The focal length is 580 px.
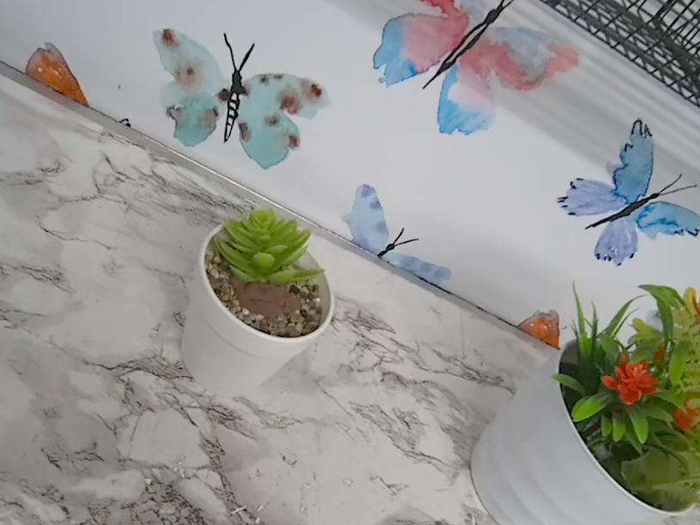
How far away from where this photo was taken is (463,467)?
0.48 meters

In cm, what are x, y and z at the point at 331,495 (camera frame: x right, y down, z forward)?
(-1.4, 15.6, 39.4)

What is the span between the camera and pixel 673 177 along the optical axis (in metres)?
0.56

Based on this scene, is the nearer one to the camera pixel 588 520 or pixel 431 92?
pixel 588 520

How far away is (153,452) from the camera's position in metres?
0.34

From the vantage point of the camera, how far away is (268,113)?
0.54 metres

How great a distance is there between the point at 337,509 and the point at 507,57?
353mm

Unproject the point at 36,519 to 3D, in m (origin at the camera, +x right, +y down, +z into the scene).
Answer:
(-0.174, 0.133, 0.284)

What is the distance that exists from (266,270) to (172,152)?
23.6cm

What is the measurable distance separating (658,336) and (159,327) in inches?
13.00

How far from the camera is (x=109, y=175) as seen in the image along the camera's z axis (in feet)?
1.55

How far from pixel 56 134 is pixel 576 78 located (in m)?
0.42

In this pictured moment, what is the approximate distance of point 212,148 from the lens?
55.6 cm

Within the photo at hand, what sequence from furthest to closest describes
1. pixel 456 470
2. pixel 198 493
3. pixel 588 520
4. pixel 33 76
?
pixel 33 76 > pixel 456 470 > pixel 588 520 > pixel 198 493

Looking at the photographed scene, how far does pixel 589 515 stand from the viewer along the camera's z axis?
0.40 m

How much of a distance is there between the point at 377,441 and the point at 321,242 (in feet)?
0.63

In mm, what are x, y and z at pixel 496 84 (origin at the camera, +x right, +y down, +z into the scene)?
(113, -129, 518)

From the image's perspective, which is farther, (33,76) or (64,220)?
(33,76)

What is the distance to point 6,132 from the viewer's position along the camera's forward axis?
0.44 m

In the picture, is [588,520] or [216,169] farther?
[216,169]

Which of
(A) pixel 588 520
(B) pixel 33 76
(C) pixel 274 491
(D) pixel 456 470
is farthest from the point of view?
(B) pixel 33 76

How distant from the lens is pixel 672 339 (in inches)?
15.29

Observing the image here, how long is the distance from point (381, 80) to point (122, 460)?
0.35m
